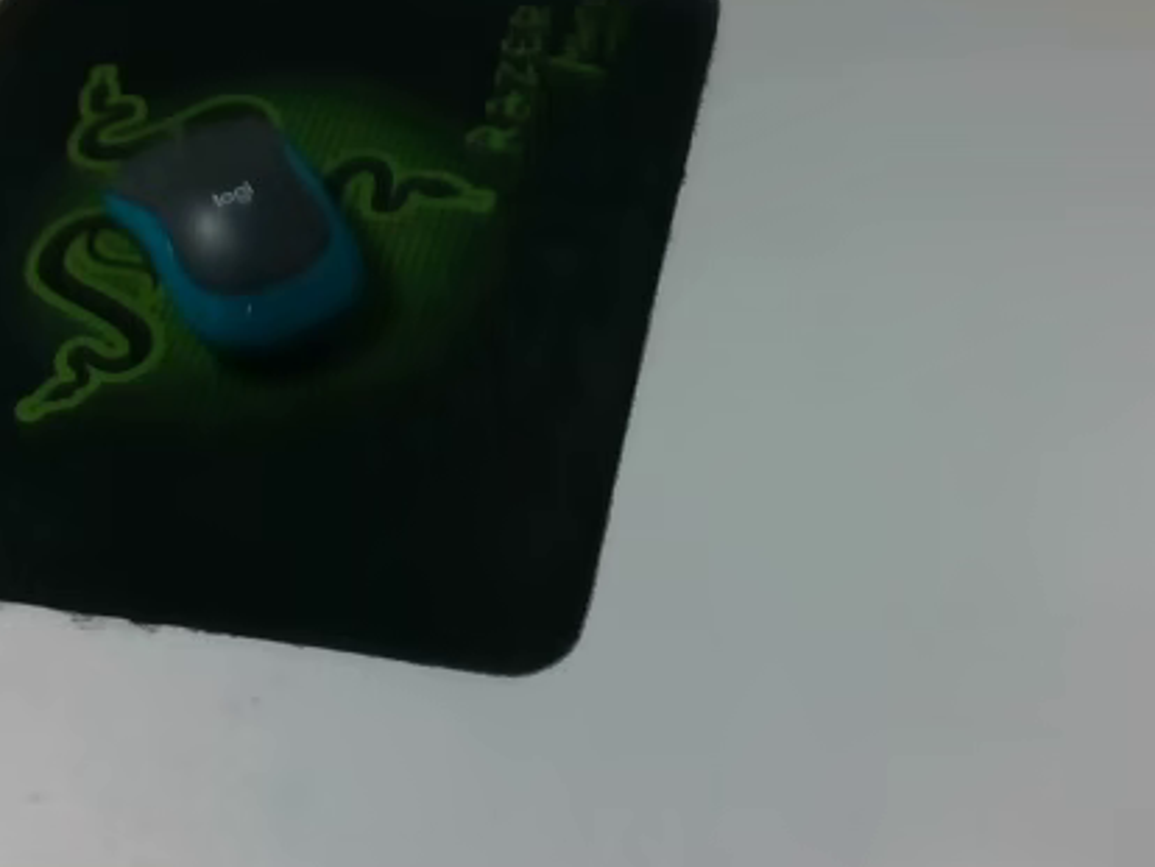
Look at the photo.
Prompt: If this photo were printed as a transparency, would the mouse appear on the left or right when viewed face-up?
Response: left

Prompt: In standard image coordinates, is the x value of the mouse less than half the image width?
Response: yes

